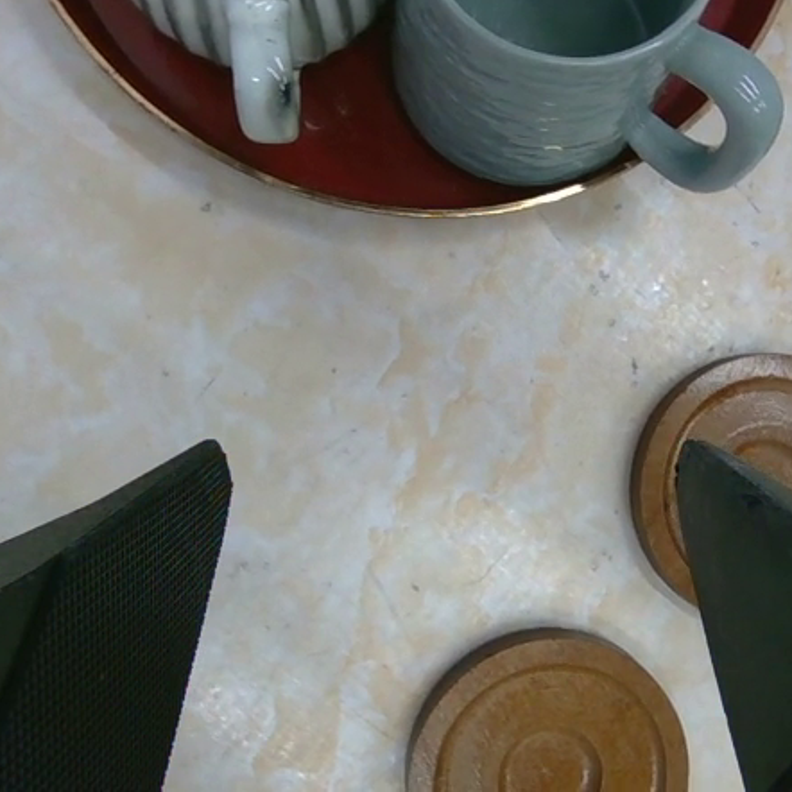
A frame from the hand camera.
Input: How far must the end effector move forward until its tips are level with the grey cup near <547, 20> (centimetres)?
Output: 21.2 centimeters
Input: sideways move needed to align with the grey cup near <547, 20> (centimetres)?
Output: 3.7 centimeters to the right
Input: Is the pale textured cup near <262, 8> positioned less than 30 centimeters from the arm's fingertips?
Output: Yes
Input: Would you say the brown coaster near <547, 719> is left or right of the gripper?
Output: Right
